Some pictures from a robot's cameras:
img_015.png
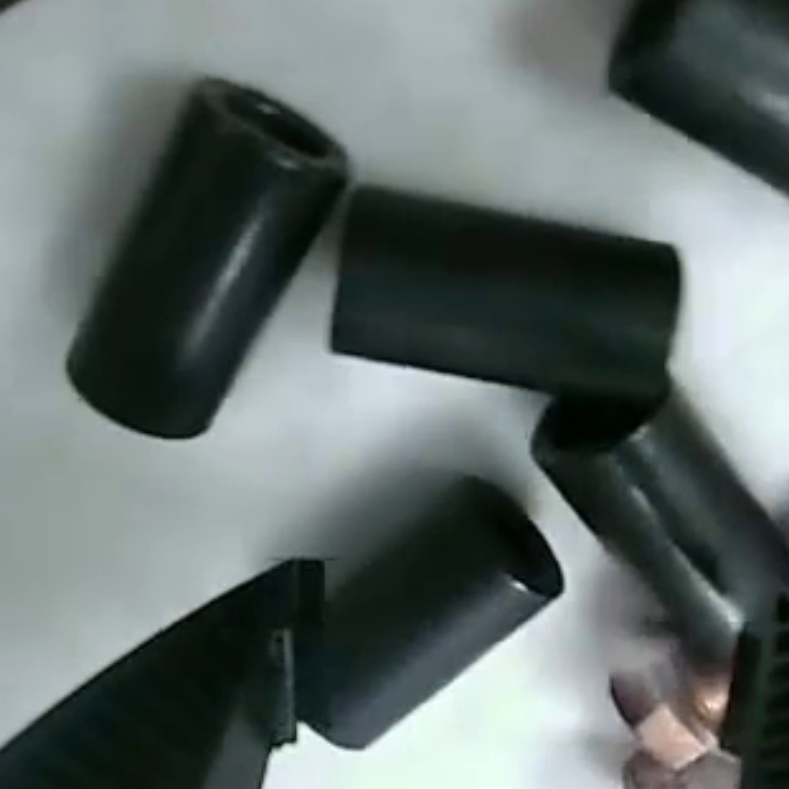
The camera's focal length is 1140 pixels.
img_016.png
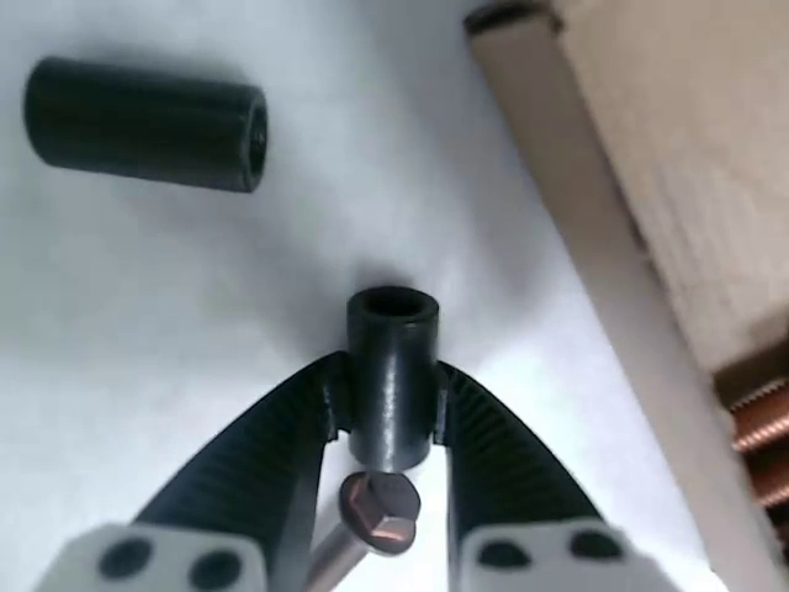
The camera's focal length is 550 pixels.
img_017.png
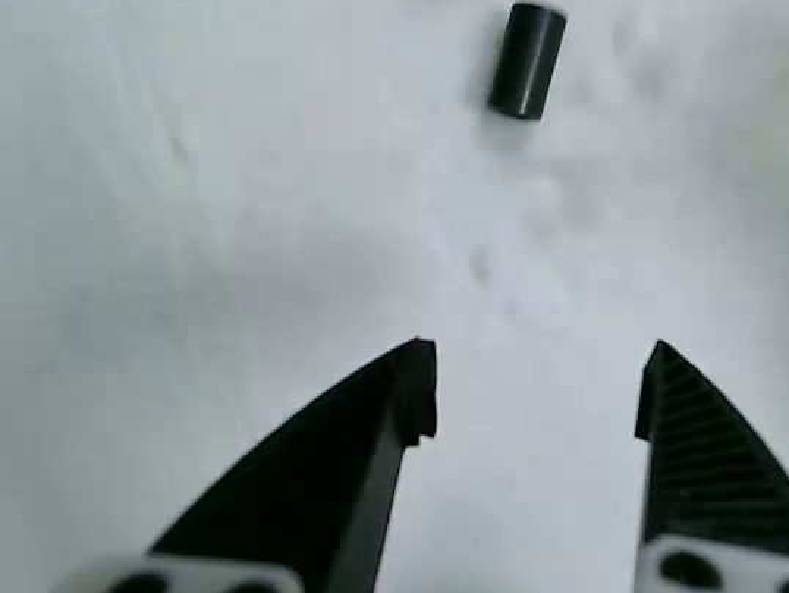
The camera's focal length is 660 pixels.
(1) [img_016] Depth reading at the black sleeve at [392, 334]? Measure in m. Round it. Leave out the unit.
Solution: 0.10
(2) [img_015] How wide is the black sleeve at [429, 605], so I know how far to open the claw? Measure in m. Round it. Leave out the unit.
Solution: 0.02
